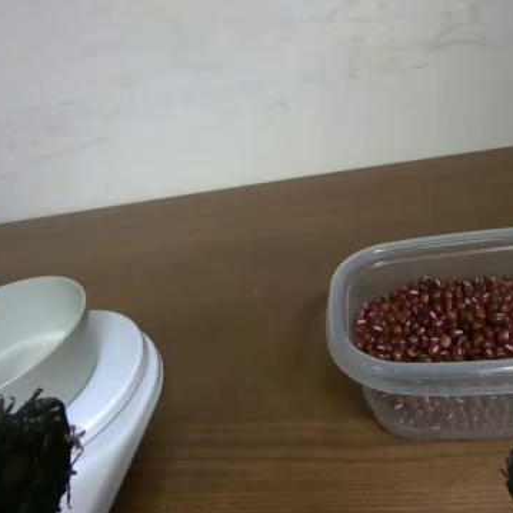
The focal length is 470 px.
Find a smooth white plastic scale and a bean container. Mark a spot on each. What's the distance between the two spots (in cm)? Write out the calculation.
Smooth white plastic scale: at (110, 409), depth ≈ 27.7 cm
Bean container: at (443, 400), depth ≈ 22.6 cm
Difference in the image plane ≈ 18.5 cm
Depth difference = 27.7 - 22.6 = 5.1 cm
Total distance = sqrt(difference in the image plane^2 + depth difference^2) = sqrt(18.5^2 + 5.1^2) = 19.2 cm
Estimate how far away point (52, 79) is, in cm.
57.0
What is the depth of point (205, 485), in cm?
26.4
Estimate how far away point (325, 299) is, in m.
0.388
